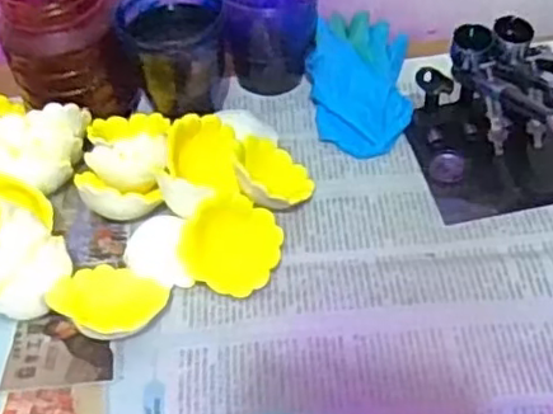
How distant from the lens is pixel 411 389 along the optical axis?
1.332 ft

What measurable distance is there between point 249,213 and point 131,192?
7.6 cm

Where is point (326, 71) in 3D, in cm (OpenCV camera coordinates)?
(3.5, -9.6, 55.4)

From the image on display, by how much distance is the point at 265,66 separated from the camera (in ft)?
1.838

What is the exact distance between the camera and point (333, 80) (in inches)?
21.67

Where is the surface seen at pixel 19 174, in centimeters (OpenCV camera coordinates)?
(-16.1, -2.0, 48.7)

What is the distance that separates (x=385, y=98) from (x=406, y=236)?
0.111 metres

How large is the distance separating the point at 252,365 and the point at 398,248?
0.122 meters

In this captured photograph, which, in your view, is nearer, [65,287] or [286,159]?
[65,287]

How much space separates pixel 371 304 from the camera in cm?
44.1

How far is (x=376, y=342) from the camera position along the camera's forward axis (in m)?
0.425

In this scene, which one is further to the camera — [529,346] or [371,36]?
[371,36]

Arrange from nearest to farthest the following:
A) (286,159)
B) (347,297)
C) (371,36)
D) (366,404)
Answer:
1. (366,404)
2. (347,297)
3. (286,159)
4. (371,36)

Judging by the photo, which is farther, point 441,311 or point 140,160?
point 140,160

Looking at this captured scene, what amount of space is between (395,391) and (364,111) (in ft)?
0.687

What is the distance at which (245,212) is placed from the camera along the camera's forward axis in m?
0.460

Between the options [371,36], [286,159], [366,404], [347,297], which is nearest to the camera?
[366,404]

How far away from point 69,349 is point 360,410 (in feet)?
0.540

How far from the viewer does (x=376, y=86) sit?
0.543 metres

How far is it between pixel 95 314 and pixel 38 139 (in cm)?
13.7

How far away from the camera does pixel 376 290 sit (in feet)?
1.473

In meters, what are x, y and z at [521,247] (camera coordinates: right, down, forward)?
(0.147, 0.024, 0.468)

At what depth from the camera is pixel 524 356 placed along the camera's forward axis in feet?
1.361
